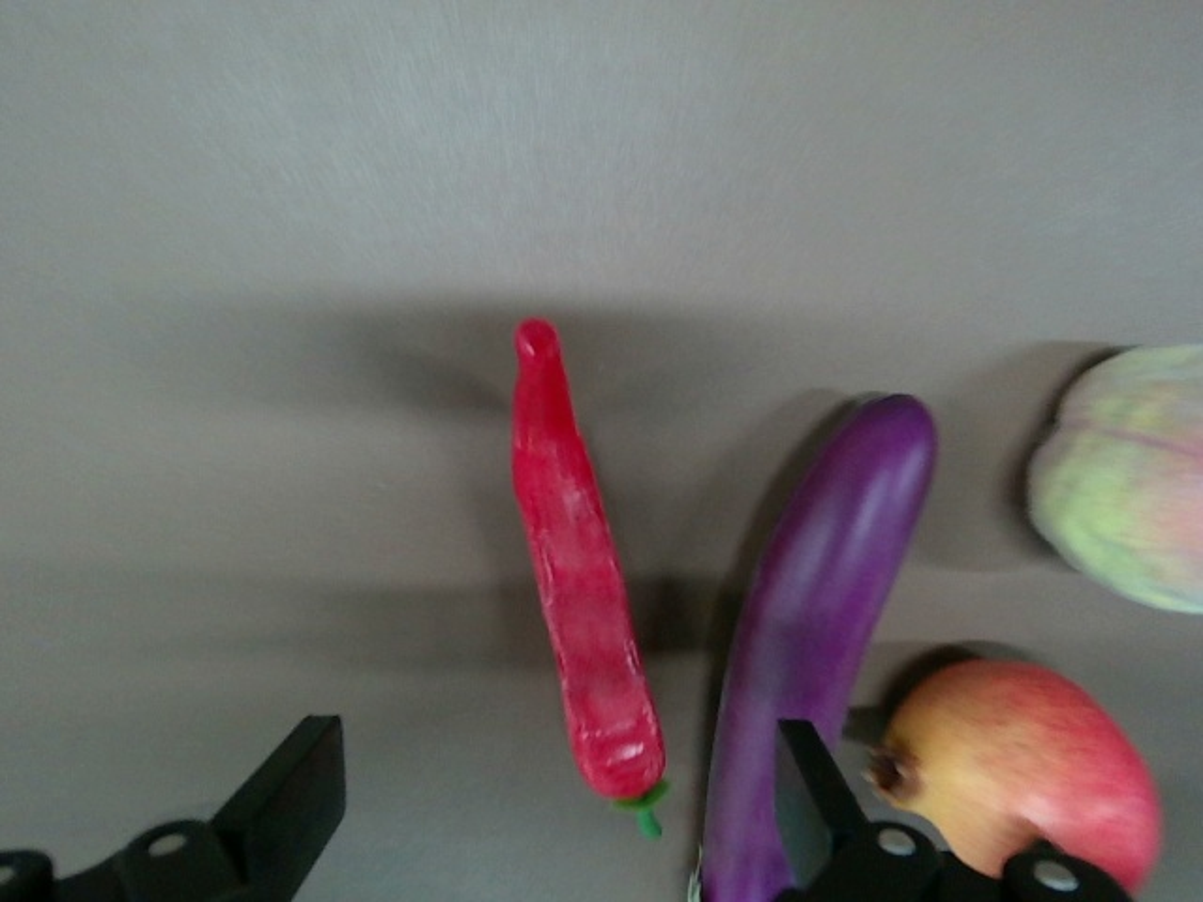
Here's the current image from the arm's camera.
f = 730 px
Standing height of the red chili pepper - 25 mm
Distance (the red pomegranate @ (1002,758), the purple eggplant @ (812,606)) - 80 mm
